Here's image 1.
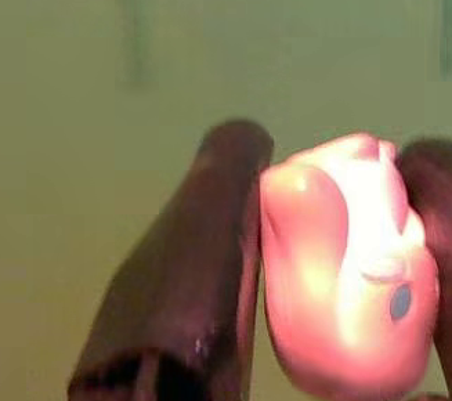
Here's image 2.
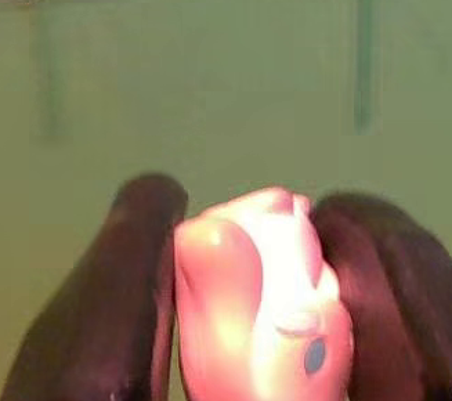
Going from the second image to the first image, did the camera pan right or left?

Left

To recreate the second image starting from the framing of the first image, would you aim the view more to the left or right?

Right

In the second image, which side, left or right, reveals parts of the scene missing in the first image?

Right

